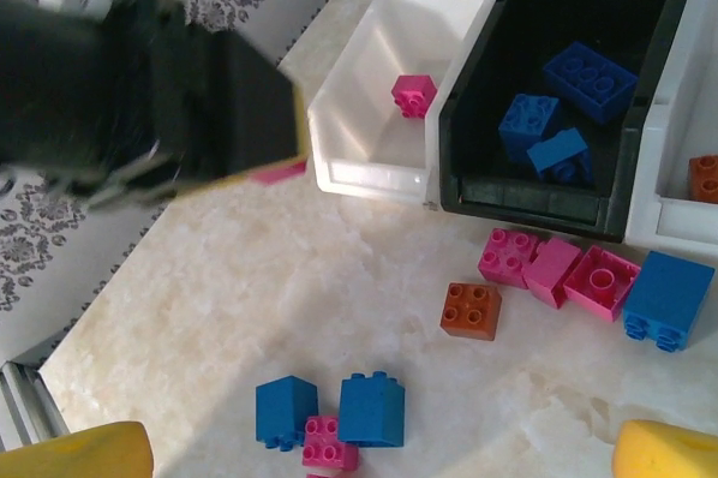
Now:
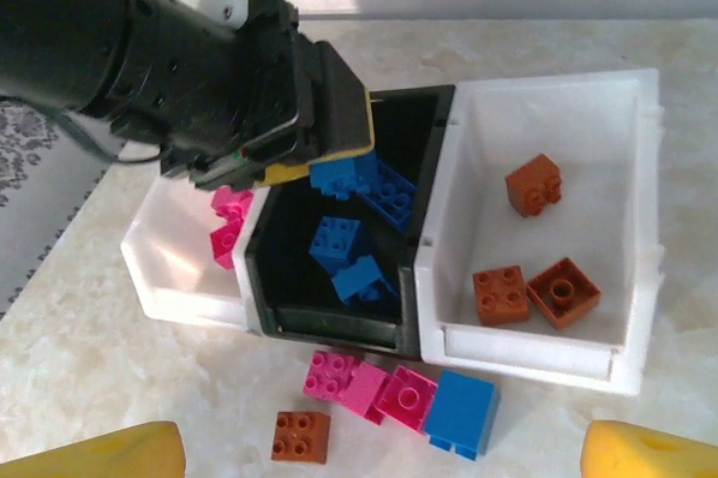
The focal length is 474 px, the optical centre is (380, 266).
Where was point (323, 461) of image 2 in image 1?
[491, 338]
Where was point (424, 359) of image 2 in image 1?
[627, 239]
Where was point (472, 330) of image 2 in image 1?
[697, 207]
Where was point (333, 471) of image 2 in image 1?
[501, 348]
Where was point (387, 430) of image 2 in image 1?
[566, 315]
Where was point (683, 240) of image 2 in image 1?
out of view
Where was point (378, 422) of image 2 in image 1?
[558, 305]
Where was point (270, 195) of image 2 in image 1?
[470, 61]
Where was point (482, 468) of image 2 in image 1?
[679, 363]
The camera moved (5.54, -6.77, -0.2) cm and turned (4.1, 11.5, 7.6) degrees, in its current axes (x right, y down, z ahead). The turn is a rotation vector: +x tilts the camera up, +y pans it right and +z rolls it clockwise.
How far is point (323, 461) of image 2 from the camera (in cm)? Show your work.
Match in image 1: (491, 338)
Lens distortion: small
Without the rotation = (491, 338) rotated by (-4.1, -11.5, -7.6) degrees = (405, 362)
Parallax in y = 362 - 461 = -99 px
Pixels from centre = 362 - 266 = 96 px
Depth = (focal length * move down - pixels from centre * move ahead) / parallax = (474 * (-6.77) - 96 * (-0.2)) / (-99) = (-3208.98 - (-19.2)) / (-99) = -3189.78 / (-99) = 32.2 cm
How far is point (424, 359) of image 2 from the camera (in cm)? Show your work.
Match in image 1: (627, 239)
Lens distortion: small
Without the rotation = (627, 239) rotated by (-4.1, -11.5, -7.6) degrees = (513, 250)
Parallax in y = 250 - 359 = -109 px
Pixels from centre = 250 - 266 = -16 px
Depth = (focal length * move down - pixels from centre * move ahead) / parallax = (474 * (-6.77) - (-16) * (-0.2)) / (-109) = (-3208.98 - 3.2) / (-109) = -3212.18 / (-109) = 29.5 cm
